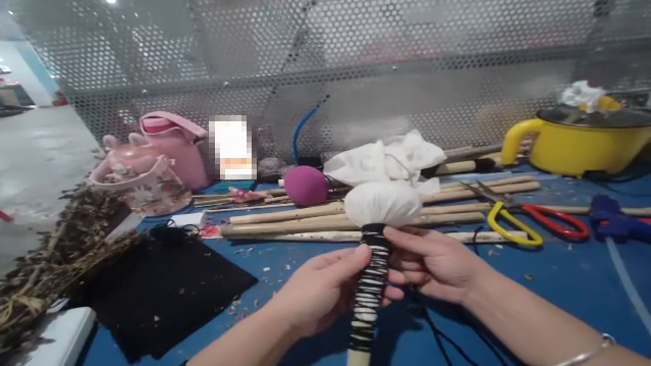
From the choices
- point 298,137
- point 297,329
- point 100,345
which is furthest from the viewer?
point 298,137

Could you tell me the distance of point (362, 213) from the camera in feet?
1.016

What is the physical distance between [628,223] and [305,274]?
0.439 metres

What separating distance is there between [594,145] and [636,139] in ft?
0.210

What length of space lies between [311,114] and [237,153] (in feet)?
0.610

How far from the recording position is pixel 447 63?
59.5 centimetres

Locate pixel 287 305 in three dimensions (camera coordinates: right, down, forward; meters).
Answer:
(-0.031, 0.132, 0.249)

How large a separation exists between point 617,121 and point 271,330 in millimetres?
692

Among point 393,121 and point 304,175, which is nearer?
point 304,175

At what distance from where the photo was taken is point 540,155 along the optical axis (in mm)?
619

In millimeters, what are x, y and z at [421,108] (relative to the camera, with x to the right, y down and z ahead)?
(188, -195, 657)

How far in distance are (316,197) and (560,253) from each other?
0.353m

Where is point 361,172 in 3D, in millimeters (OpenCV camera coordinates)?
(61, -23, 555)

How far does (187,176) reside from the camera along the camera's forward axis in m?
0.644

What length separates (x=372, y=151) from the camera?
0.585m

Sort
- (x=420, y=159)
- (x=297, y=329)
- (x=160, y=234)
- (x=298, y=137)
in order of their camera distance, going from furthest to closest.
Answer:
(x=298, y=137) → (x=420, y=159) → (x=160, y=234) → (x=297, y=329)

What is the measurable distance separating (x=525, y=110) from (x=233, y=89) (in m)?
0.580

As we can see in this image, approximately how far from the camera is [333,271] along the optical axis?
27.2 cm

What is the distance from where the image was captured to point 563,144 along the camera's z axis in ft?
1.898

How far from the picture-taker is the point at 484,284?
0.886ft

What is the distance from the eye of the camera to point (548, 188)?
562 millimetres
